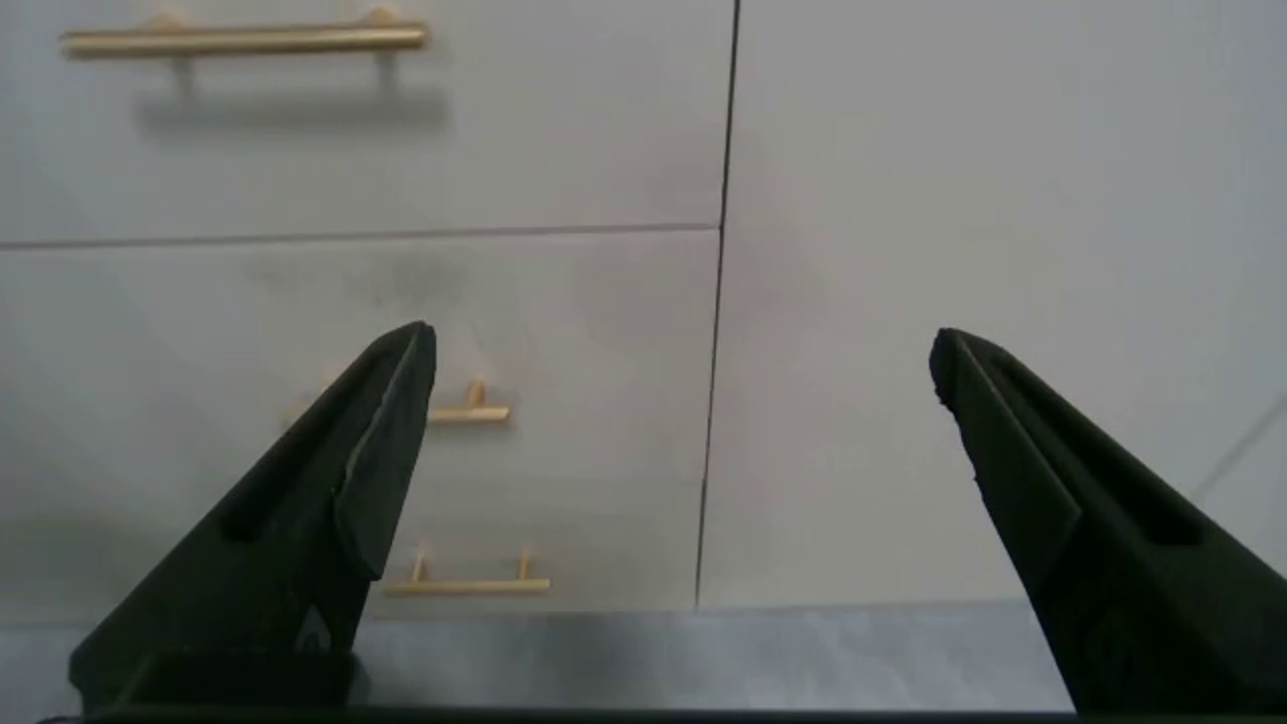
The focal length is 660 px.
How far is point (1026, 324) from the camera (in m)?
0.40
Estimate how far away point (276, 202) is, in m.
0.32
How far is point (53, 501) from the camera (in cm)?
49.7
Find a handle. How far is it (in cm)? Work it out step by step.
Location: (383, 33)
Edge pixels: (61, 39), (427, 28)
Size in pixels = √((427 − 61)² + (39 − 28)²) = 366 px
Actual size ≈ 13.6 cm
Distance = focal length × actual size / size in pixels = 660 × 13.6 / 366 = 24.5 cm
